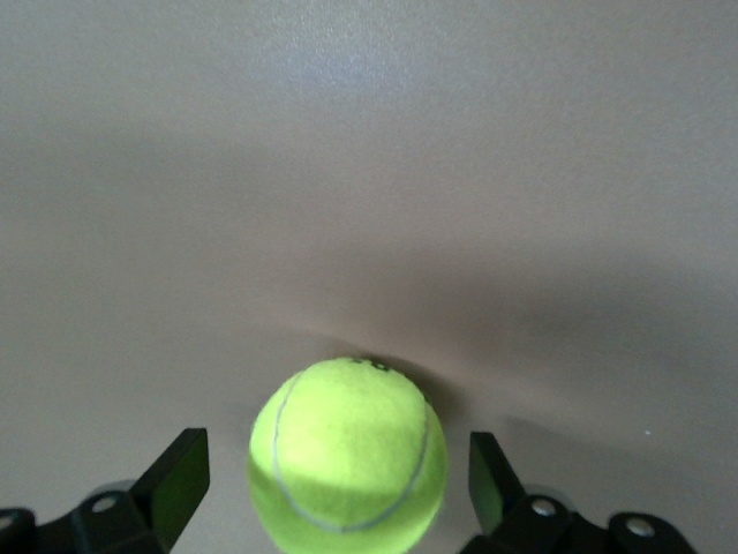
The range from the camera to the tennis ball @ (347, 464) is 12.6cm.
